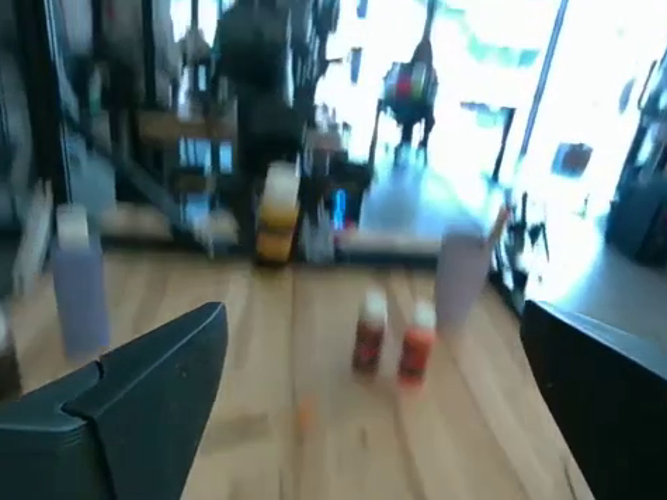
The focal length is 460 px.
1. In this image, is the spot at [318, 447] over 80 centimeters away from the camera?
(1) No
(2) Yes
(1)
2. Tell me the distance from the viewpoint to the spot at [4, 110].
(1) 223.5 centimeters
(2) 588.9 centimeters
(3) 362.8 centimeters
(1)
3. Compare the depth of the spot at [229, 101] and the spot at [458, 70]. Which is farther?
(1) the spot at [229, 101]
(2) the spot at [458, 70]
(2)
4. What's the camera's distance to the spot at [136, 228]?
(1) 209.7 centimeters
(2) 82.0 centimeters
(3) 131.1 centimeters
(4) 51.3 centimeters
(2)
